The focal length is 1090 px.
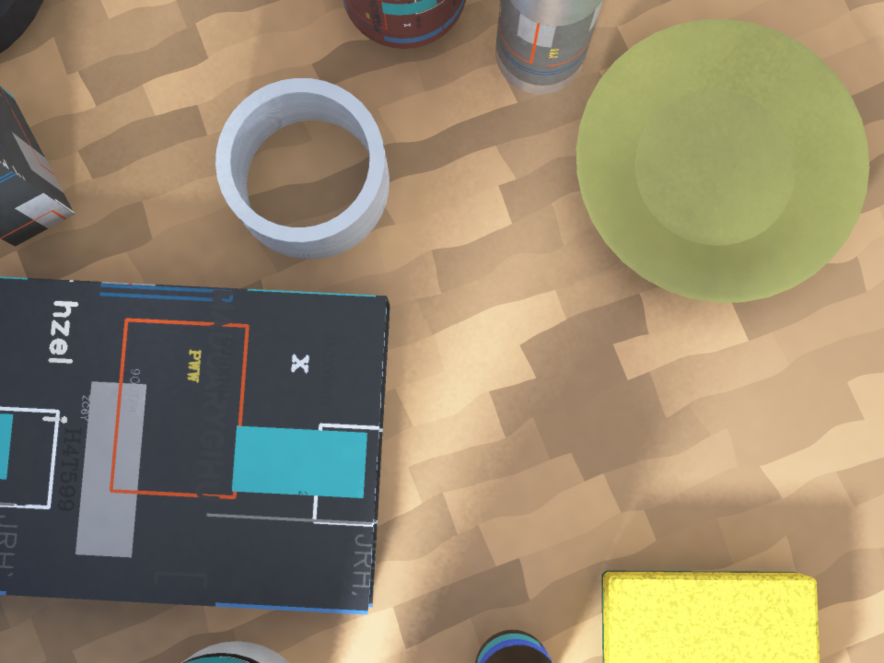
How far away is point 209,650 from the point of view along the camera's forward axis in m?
0.580

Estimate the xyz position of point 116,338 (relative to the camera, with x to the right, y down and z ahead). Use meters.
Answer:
(-0.178, 0.004, 0.594)

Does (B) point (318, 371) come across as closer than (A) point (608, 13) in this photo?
Yes

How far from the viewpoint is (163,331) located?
594 mm

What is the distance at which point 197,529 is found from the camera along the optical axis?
0.580 meters

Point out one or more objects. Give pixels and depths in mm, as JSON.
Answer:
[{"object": "plate", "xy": [722, 160], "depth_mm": 634}]

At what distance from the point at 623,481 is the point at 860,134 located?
238 mm

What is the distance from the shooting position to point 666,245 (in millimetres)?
622

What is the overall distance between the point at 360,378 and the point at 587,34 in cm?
22.0

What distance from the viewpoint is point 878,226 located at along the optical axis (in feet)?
2.072

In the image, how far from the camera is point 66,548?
0.580 metres

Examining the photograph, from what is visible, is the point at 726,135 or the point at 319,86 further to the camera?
the point at 726,135

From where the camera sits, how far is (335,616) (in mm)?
606

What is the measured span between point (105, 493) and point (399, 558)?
6.45 inches

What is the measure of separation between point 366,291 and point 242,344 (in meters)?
0.081

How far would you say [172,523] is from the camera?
22.86 inches

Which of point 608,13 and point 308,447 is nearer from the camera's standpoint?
point 308,447

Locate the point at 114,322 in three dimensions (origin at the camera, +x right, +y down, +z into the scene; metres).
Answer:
(-0.179, -0.005, 0.595)
